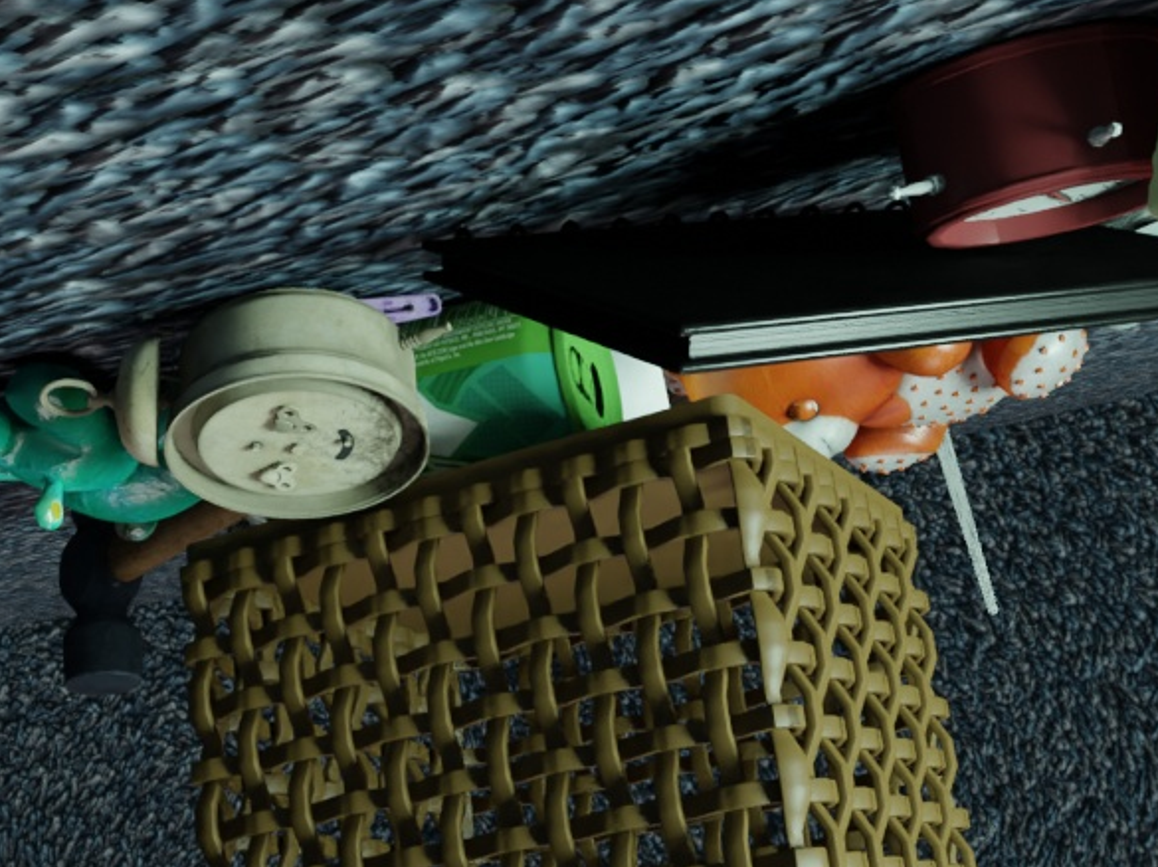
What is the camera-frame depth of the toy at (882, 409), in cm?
84.8
